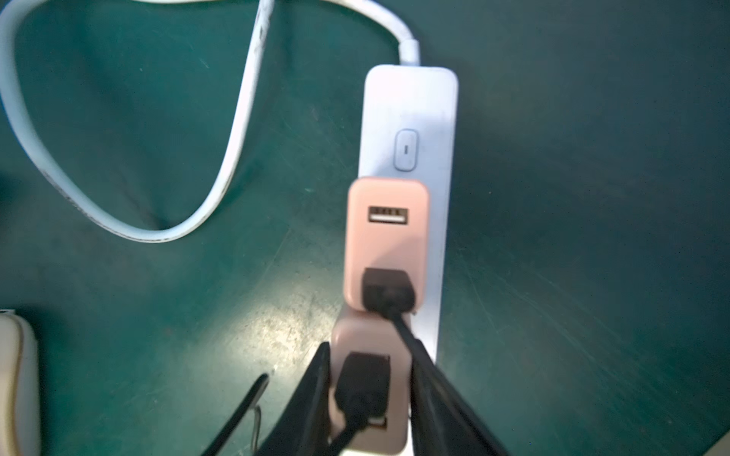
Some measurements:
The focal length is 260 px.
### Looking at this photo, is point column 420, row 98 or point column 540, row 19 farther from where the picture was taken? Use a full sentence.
For point column 420, row 98 versus point column 540, row 19, the deeper object is point column 540, row 19.

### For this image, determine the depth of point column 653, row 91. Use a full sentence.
In this image, the depth of point column 653, row 91 is roughly 14.0 cm.

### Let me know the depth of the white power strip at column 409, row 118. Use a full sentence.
In this image, the depth of the white power strip at column 409, row 118 is roughly 12.1 cm.

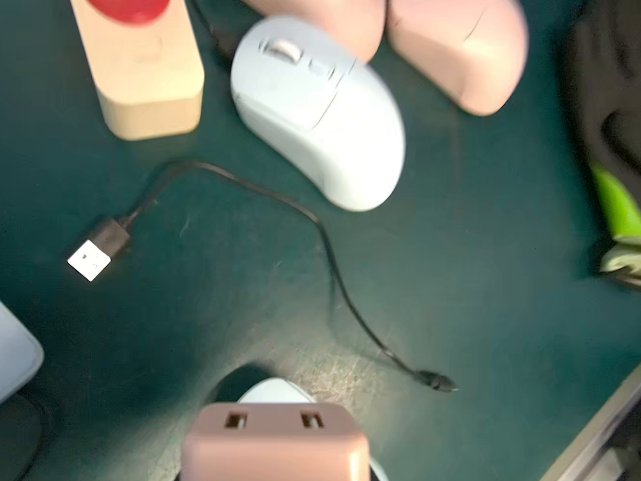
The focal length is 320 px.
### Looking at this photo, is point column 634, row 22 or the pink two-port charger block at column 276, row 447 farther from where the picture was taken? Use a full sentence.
For point column 634, row 22 versus the pink two-port charger block at column 276, row 447, the deeper object is point column 634, row 22.

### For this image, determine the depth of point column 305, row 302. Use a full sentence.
In this image, the depth of point column 305, row 302 is roughly 17.7 cm.

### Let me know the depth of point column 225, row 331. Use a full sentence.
In this image, the depth of point column 225, row 331 is roughly 15.5 cm.

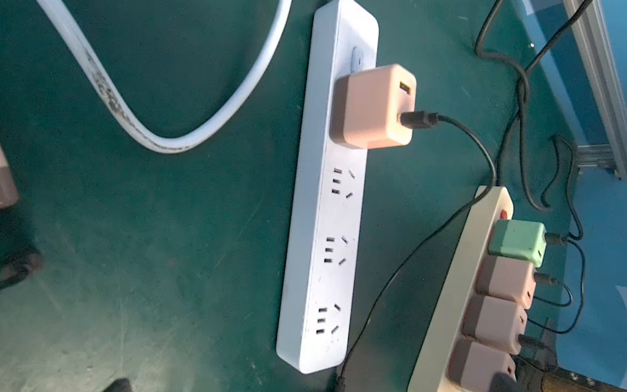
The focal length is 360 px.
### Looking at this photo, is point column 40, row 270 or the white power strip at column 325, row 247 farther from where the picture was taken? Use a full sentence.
For point column 40, row 270 versus the white power strip at column 325, row 247, the deeper object is the white power strip at column 325, row 247.

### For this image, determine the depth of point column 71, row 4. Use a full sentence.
In this image, the depth of point column 71, row 4 is roughly 15.2 cm.

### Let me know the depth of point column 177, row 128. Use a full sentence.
In this image, the depth of point column 177, row 128 is roughly 18.6 cm.

